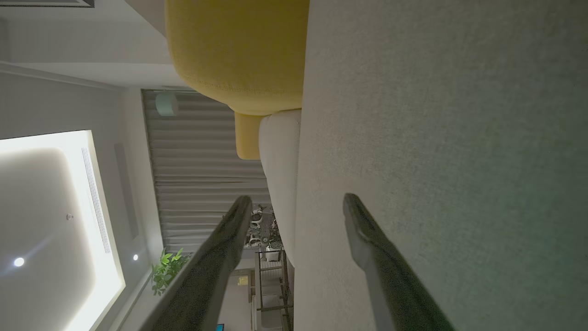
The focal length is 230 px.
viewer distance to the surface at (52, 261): 223 centimetres
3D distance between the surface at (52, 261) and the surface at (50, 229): 34 centimetres
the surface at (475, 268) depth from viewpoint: 11 centimetres
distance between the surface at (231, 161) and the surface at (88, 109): 193 centimetres
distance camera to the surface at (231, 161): 386 centimetres
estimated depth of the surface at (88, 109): 268 centimetres
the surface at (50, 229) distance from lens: 222 centimetres
